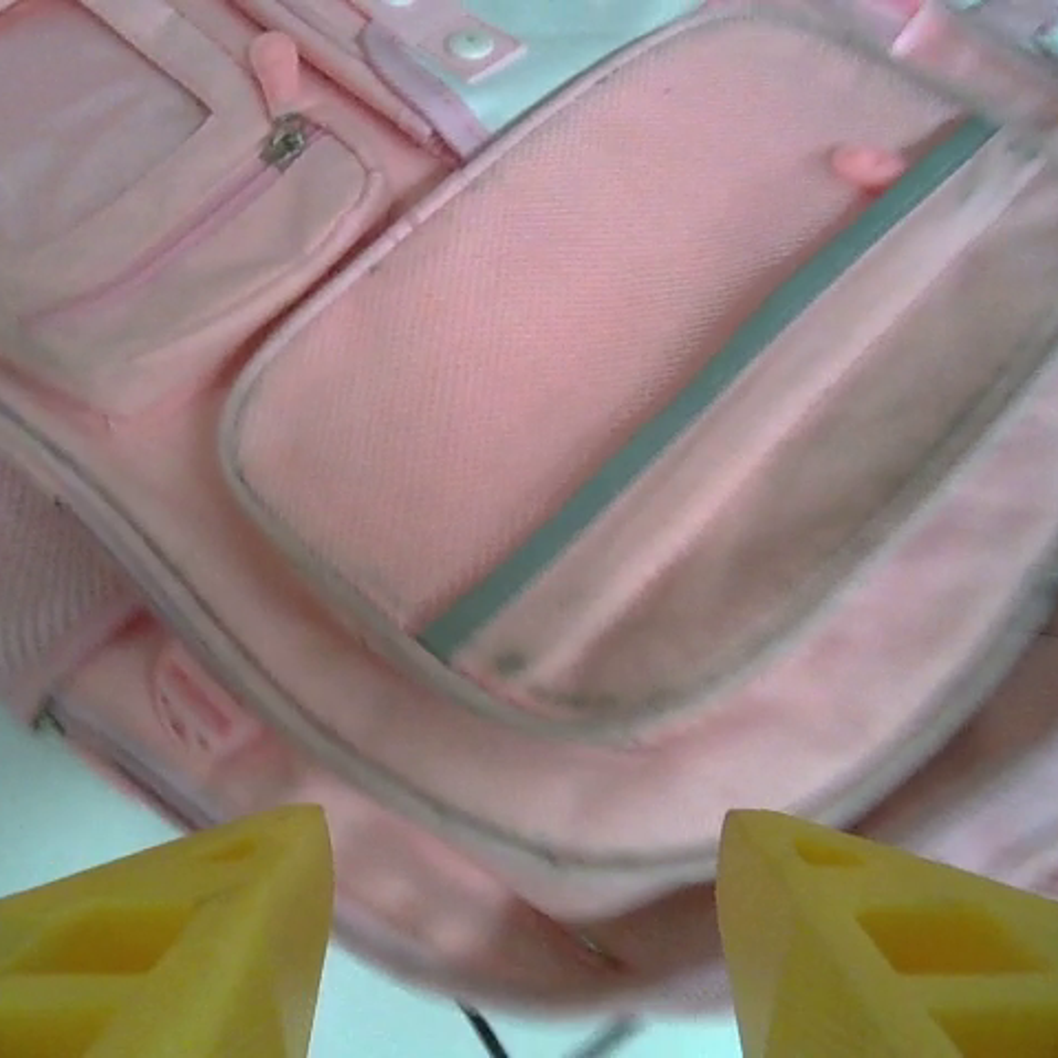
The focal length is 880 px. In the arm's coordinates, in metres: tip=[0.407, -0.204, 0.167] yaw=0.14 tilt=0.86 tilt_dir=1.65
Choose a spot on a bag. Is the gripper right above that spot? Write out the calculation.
Bag: pixel (525, 435)
Where the gripper would land: (484, 874)
Gap right in the picture: about 0.007 m
Gap up in the picture: about 0.098 m
Picture right, in the arm's axes = (cos(yaw), sin(yaw)) = (cos(0.14), sin(0.14)) = (0.990, 0.140)
Picture up, in the arm's axes = (-sin(yaw), cos(yaw)) = (-0.140, 0.990)
Move = gap right * picture right + gap up * picture up = 0.007 * (0.990, 0.140) + 0.098 * (-0.140, 0.990) = (-0.007, 0.098) m
Goal = tip + move = (0.407, -0.204) + (-0.007, 0.098) = (0.400, -0.106) m
Distance to move = sqrt((-0.007)^2 + 0.098^2) = 0.098 m
Lined up (within 0.02 m)? 0.098 >= 0.02, so no
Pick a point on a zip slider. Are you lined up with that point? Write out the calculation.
Zip slider: pixel (289, 137)
Where the gripper would land: (484, 874)
Gap right in the picture: about -0.059 m
Gap up in the picture: about 0.194 m
Picture right, in the arm's axes = (cos(yaw), sin(yaw)) = (cos(0.14), sin(0.14)) = (0.990, 0.140)
Picture up, in the arm's axes = (-sin(yaw), cos(yaw)) = (-0.140, 0.990)
Move = gap right * picture right + gap up * picture up = -0.059 * (0.990, 0.140) + 0.194 * (-0.140, 0.990) = (-0.086, 0.184) m
Goal = tip + move = (0.407, -0.204) + (-0.086, 0.184) = (0.321, -0.020) m
Distance to move = sqrt((-0.086)^2 + 0.184^2) = 0.203 m
Lined up (within 0.02 m)? 0.203 >= 0.02, so no
